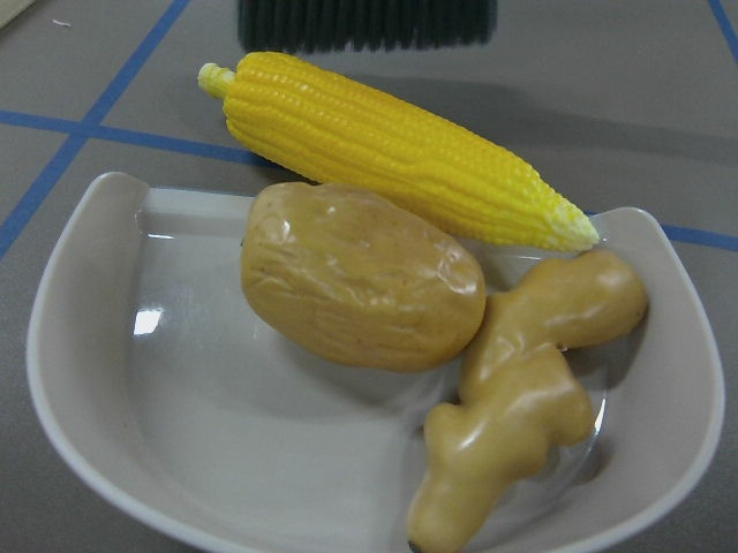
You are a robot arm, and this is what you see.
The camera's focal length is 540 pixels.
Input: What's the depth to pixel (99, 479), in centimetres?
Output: 16.0 cm.
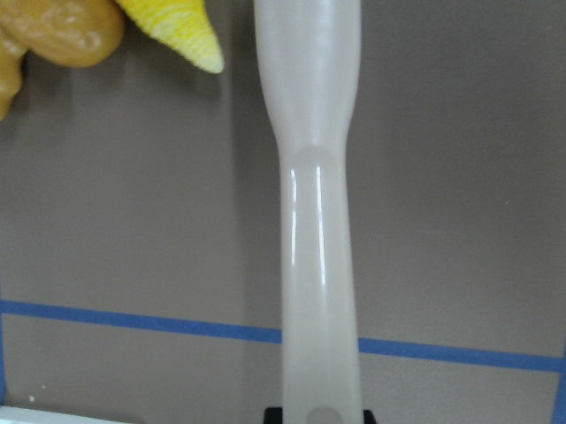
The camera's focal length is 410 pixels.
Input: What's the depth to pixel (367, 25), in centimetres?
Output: 23.9 cm.
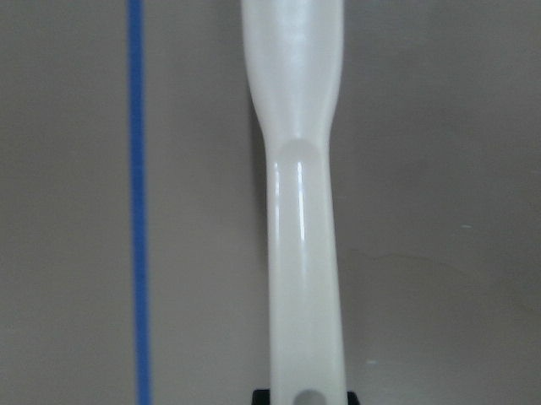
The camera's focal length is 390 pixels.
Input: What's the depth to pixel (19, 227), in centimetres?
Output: 26.3 cm.
